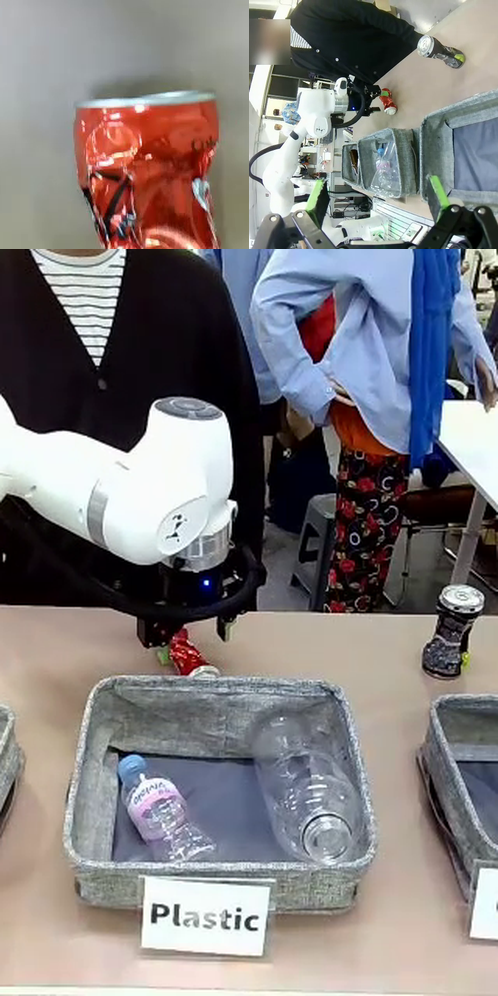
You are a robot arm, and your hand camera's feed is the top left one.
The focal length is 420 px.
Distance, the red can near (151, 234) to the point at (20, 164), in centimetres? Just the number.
7.1
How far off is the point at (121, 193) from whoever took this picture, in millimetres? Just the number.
132
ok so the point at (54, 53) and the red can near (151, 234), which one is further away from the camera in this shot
point at (54, 53)
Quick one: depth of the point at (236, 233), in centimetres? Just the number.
17.7
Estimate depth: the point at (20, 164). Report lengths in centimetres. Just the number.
17.8
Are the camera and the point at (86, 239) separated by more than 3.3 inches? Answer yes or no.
yes
